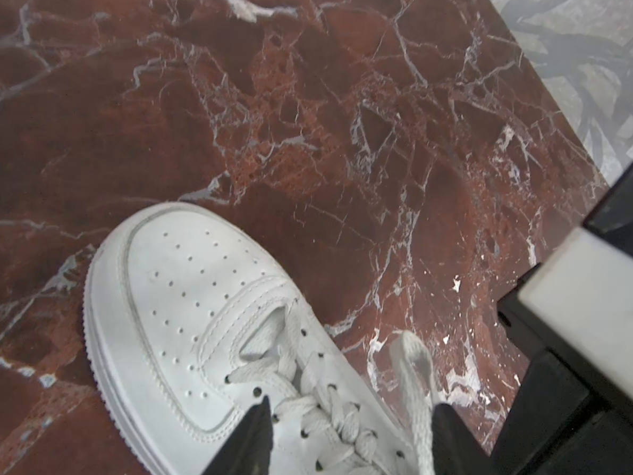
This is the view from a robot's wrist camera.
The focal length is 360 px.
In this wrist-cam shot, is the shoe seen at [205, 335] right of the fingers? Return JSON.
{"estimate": false}
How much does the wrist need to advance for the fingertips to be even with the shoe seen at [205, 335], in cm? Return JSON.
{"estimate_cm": 5.9}
